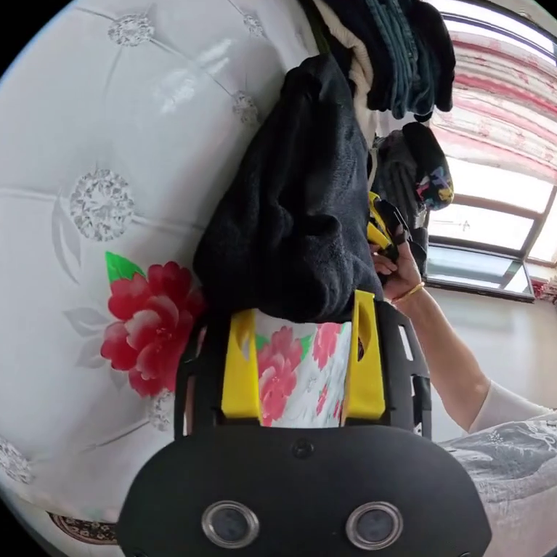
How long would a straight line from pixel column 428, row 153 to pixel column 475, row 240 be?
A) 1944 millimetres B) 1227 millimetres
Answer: A)
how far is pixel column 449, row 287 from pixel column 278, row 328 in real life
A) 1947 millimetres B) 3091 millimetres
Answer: A)
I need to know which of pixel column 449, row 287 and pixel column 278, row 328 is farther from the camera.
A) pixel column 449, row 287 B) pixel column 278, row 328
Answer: A)
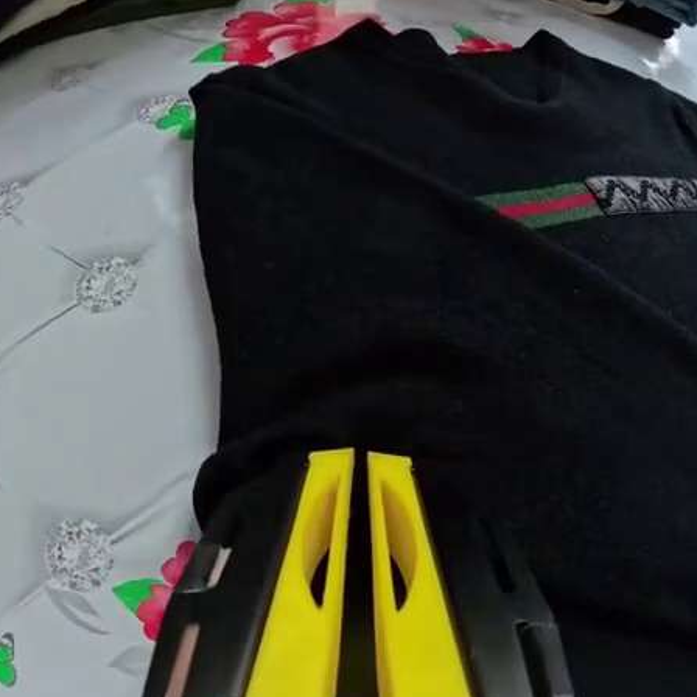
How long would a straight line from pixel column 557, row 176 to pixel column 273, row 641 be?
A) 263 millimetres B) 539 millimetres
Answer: A)
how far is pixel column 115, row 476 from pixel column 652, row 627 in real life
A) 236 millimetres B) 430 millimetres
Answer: A)
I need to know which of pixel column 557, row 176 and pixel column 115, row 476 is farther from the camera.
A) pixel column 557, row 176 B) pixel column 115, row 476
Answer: A)
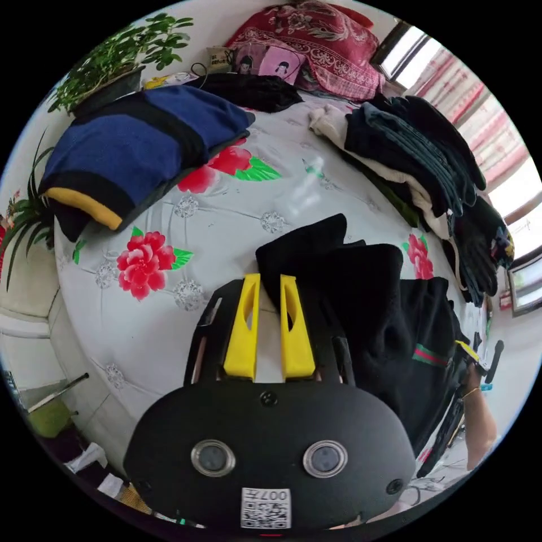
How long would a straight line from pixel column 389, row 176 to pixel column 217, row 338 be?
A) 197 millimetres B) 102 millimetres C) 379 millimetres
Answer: C)
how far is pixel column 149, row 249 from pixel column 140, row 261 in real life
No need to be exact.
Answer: 16 millimetres
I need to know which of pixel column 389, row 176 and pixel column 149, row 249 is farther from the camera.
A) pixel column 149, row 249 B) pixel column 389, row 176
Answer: B)
